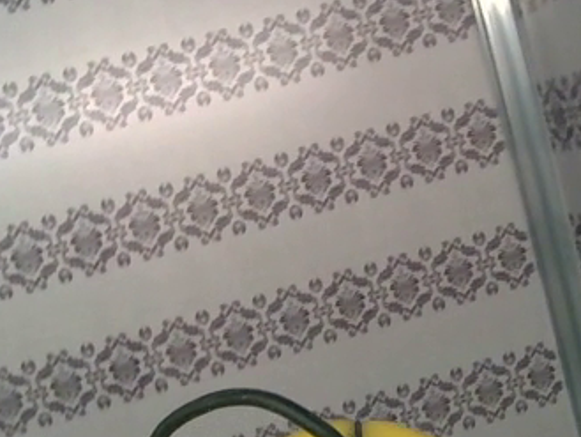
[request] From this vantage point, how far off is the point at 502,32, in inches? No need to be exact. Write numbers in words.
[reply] twenty-seven inches
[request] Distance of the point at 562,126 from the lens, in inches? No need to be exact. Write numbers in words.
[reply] twenty-five inches
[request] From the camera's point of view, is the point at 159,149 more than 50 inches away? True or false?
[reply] false
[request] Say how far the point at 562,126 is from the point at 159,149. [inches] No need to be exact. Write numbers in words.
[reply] sixteen inches
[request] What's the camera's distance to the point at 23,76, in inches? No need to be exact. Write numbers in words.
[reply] twenty-eight inches
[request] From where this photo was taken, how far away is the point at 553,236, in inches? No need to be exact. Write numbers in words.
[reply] twenty-seven inches
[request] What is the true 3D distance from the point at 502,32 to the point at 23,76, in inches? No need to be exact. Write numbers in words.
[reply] nineteen inches
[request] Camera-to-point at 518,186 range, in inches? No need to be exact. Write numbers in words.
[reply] twenty-eight inches
